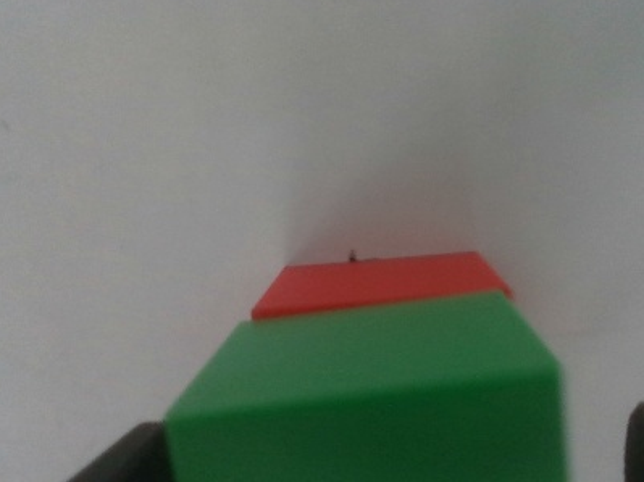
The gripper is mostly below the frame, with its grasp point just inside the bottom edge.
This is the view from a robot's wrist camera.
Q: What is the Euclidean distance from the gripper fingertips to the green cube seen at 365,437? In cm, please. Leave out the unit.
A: 1.9
